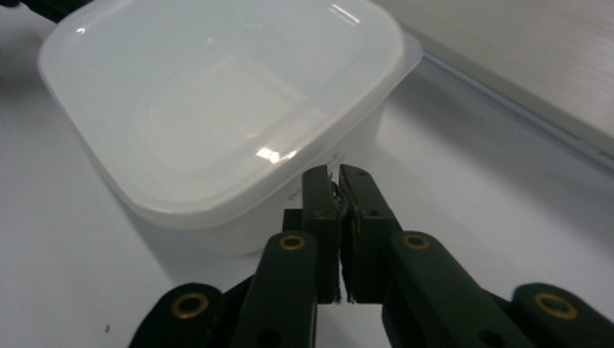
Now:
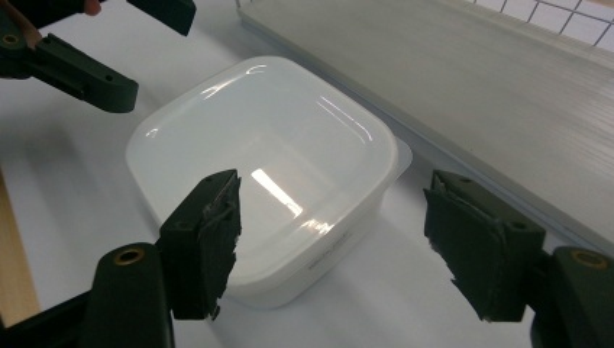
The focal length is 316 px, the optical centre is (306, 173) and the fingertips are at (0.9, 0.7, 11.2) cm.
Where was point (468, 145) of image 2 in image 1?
[483, 60]
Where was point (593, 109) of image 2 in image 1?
out of view
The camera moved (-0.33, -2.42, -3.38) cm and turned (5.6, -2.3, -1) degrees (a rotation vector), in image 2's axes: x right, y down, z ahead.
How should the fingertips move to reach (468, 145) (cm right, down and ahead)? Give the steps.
Match in image 1: (483, 60)
Lens distortion: small
With the camera's turn undone = (483, 60) rotated by (-5.6, 2.3, 1) degrees = (496, 95)
Parallax in y = 95 - 145 = -50 px
Pixels from centre = 95 - 173 = -78 px
Depth = (focal length × move down - pixels from centre × move ahead) / parallax = (316 × (-2.42) - (-78) × (-3.38)) / (-50) = (-764.72 - 263.64) / (-50) = -1028.36 / (-50) = 20.6 cm
Right of the camera = (x - centre x) × depth / focal length = (468 - 306) × 20.6 / 316 = 10.6 cm
Down from the camera = (y - centre y) × depth / focal length = (145 - 173) × 20.6 / 316 = -1.8 cm
Offset = (right, down, depth) - fingertips = (10.6, -1.8, 20.6) - (0.9, 0.7, 11.2) = (9.7, -2.5, 9.4) cm
If I closed now, would that point be between the fingertips? no
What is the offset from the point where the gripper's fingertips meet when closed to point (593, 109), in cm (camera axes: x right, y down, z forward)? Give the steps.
Match in image 1: out of view, so can't triangulate
Depth ≈ 20.9 cm
Right of the camera ≈ 19.2 cm
Down from the camera ≈ -4.3 cm
Offset = (right, down, depth) - fingertips = (19.2, -4.3, 20.9) - (0.9, 0.7, 11.2) = (18.3, -5.0, 9.7) cm
If I closed now, would that point be between the fingertips? no
